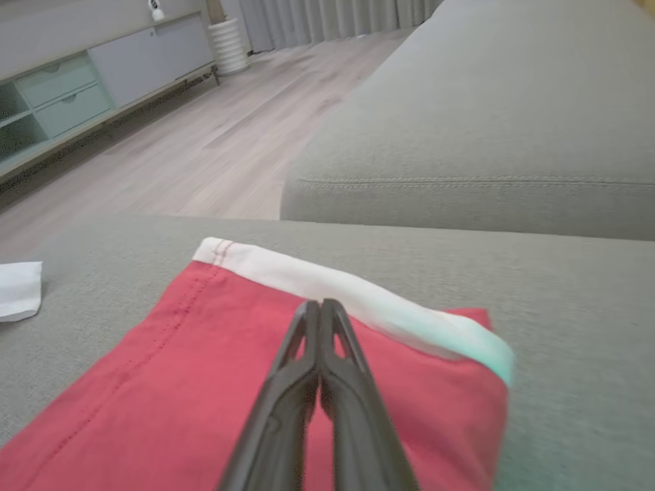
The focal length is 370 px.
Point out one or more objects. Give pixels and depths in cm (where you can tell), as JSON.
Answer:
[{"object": "low cabinet", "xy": [29, 108], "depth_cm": 178.3}, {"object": "white band", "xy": [328, 284]}]

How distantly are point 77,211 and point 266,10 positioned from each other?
2.935 meters

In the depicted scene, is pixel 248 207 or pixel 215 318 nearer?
pixel 215 318

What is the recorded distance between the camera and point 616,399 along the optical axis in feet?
0.464

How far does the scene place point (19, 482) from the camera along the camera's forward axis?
3.97 inches

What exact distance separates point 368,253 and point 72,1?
2.826m

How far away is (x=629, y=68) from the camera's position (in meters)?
0.489

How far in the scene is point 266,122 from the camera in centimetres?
190.8

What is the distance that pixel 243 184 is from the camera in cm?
135.3

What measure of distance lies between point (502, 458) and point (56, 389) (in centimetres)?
23.9

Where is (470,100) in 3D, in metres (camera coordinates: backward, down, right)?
(-0.492, -0.182, 0.181)

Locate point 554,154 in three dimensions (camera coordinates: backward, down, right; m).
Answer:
(-0.383, -0.090, 0.226)

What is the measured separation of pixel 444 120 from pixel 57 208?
5.616 feet

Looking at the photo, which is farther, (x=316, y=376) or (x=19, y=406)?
(x=19, y=406)

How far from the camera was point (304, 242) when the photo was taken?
296 mm

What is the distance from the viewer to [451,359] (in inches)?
4.54

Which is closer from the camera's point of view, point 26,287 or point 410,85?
point 26,287

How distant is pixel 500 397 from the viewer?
0.110m
